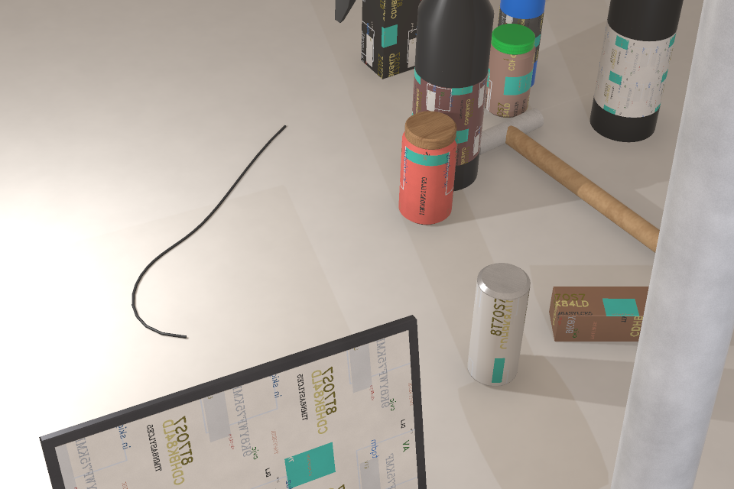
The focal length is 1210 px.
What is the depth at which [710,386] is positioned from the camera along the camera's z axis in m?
0.83

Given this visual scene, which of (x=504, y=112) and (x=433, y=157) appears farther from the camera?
(x=504, y=112)

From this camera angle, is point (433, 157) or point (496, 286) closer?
point (496, 286)

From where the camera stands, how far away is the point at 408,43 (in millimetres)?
1694

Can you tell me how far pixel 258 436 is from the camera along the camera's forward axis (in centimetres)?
103.3

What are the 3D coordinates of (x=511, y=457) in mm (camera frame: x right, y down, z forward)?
(143, 211, 1204)

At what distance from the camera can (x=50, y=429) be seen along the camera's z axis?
1217 millimetres

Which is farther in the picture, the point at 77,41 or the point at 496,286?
the point at 77,41

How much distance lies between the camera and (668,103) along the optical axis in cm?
167.8

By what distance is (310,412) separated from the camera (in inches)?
41.18

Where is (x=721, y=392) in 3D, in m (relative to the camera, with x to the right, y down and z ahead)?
(0.372, 0.155, 1.276)

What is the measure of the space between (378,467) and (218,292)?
0.35 meters

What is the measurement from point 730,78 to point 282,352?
0.72 m

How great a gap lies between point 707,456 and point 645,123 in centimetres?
53.3

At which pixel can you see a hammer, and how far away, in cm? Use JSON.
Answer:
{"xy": [566, 174], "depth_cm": 151.5}

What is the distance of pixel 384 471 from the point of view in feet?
3.66

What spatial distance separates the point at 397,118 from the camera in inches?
64.46

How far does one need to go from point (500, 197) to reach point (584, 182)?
10.5 centimetres
